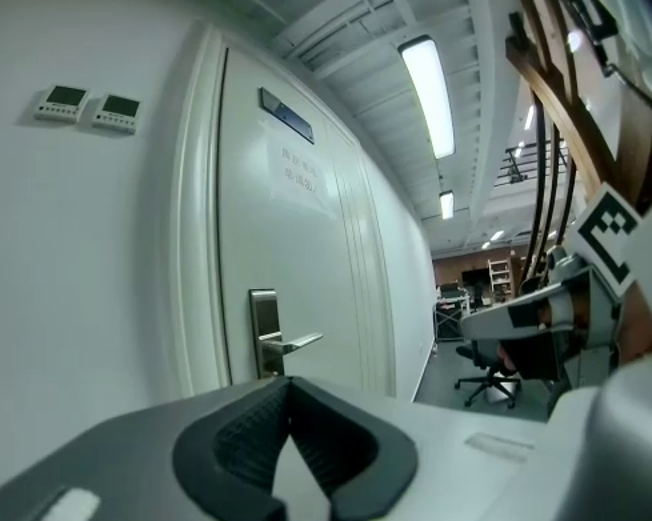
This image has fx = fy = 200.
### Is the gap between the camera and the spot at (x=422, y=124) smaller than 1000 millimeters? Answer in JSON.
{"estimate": false}

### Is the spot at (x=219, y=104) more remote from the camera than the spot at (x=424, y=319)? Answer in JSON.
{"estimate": false}

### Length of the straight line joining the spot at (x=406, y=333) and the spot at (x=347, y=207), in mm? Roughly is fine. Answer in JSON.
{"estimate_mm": 1098}

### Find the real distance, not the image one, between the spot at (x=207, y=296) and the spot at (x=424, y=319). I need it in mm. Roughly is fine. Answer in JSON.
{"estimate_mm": 2665}

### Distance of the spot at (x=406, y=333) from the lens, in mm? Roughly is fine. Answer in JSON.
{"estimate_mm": 1460}

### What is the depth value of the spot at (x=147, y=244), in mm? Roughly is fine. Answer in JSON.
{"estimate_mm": 236}

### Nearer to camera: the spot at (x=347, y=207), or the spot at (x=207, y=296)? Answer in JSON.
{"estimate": "spot at (x=207, y=296)"}

